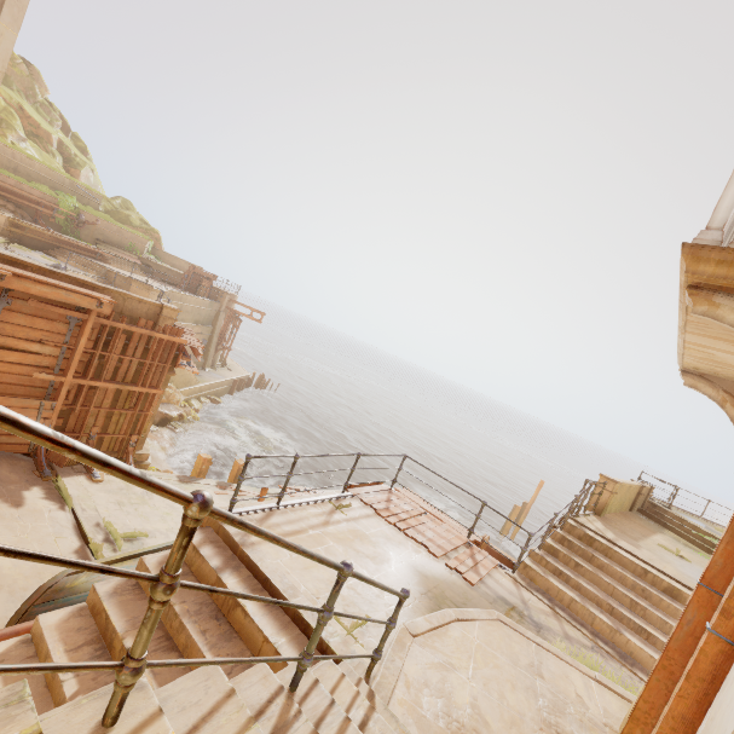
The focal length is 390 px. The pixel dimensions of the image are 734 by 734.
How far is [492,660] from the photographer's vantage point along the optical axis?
4.89 metres

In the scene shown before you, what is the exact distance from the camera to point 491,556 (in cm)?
836

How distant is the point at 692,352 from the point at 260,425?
3277 cm

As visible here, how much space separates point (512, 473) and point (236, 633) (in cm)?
6505

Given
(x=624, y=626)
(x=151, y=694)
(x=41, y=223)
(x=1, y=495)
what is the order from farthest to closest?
(x=41, y=223) → (x=1, y=495) → (x=624, y=626) → (x=151, y=694)

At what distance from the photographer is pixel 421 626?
4907mm

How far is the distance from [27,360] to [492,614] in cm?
1232

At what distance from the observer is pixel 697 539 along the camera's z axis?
46.0ft

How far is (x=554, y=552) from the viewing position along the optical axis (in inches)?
343

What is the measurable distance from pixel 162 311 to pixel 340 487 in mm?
18633

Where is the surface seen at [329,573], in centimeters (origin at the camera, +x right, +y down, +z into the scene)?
(-54, 299, 554)

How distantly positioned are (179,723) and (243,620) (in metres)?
3.05

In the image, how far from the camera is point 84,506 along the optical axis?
9820 millimetres

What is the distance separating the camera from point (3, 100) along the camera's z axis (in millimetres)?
27546

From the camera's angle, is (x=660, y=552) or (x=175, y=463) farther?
(x=175, y=463)

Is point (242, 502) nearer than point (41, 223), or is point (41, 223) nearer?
point (242, 502)

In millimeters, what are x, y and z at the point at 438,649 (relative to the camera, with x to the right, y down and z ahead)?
(873, 3465, 4681)

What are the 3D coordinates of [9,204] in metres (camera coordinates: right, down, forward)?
(-19.95, -9.01, 21.85)

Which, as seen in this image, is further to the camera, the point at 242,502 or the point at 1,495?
the point at 242,502

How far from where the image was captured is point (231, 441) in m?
26.0

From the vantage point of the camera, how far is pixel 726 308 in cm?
249

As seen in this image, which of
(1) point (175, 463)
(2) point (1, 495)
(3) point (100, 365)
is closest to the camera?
(2) point (1, 495)

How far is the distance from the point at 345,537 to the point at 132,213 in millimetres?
39974
